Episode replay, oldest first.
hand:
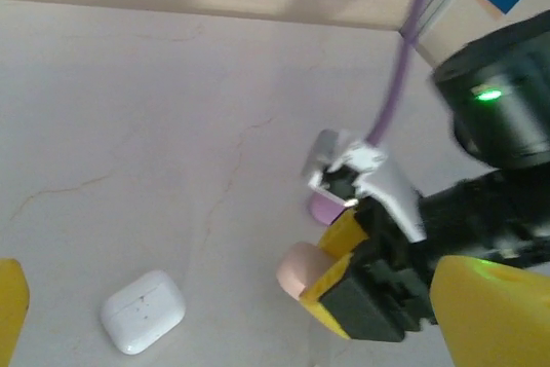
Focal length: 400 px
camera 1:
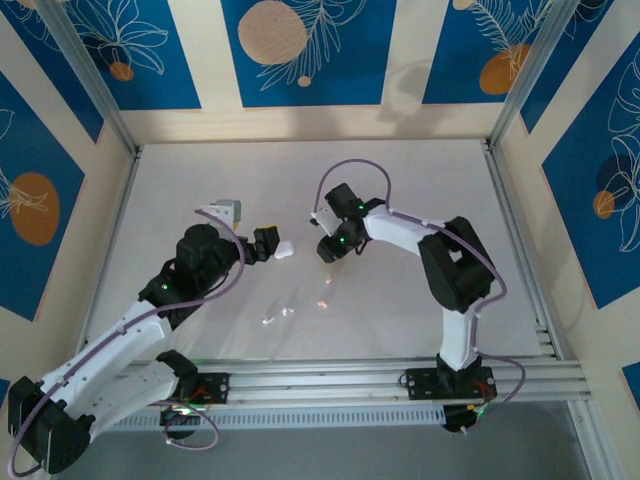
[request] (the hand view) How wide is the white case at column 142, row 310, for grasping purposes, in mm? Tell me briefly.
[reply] About 58 millimetres across.
